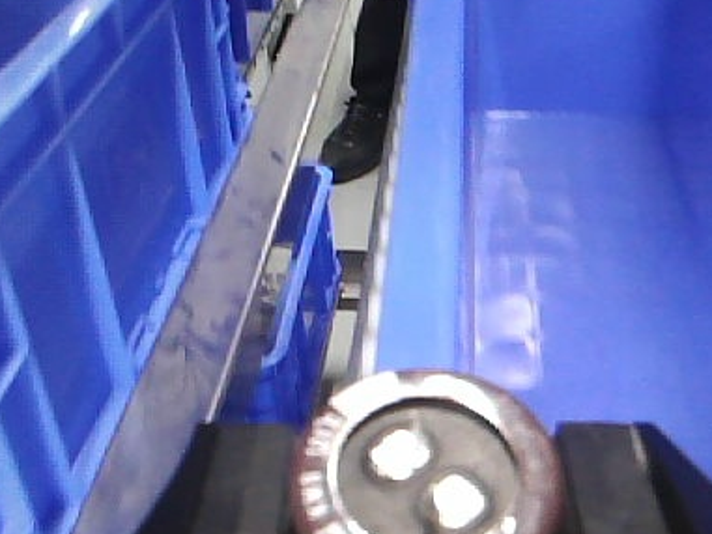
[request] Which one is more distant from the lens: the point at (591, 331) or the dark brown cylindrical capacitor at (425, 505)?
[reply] the point at (591, 331)
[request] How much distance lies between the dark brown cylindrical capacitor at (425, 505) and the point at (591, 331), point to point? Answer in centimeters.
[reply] 35.7 cm
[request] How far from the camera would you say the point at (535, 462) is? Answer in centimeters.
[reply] 10.0 cm
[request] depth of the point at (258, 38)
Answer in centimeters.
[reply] 72.1 cm
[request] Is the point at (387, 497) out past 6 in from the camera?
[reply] nope
